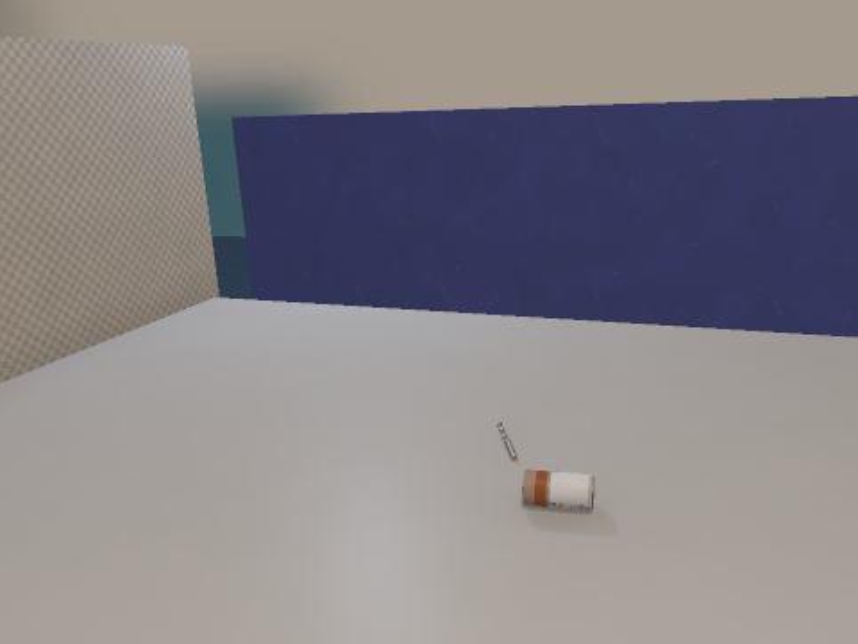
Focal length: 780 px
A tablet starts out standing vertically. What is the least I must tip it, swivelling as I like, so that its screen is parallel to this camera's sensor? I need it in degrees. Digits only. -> 16
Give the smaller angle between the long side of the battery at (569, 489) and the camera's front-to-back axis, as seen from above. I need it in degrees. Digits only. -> 73
